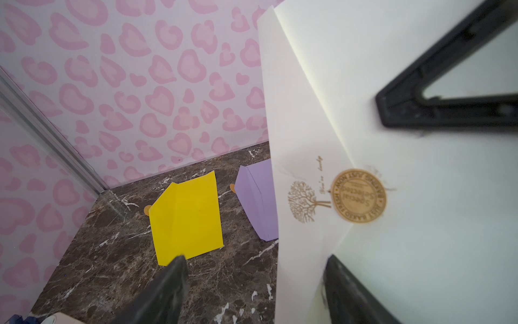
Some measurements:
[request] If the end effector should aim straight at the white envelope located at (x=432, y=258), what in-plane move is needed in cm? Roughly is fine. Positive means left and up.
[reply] [-7, 3]
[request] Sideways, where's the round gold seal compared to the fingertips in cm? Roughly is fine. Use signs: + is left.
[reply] -5
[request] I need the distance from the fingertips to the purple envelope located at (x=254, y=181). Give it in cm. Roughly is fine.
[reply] 37
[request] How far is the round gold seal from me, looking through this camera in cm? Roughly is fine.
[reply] 8
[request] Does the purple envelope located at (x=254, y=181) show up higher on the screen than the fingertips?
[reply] yes
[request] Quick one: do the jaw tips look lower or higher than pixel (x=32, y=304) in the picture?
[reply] higher
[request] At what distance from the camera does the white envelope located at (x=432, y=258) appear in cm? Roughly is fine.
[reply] 7
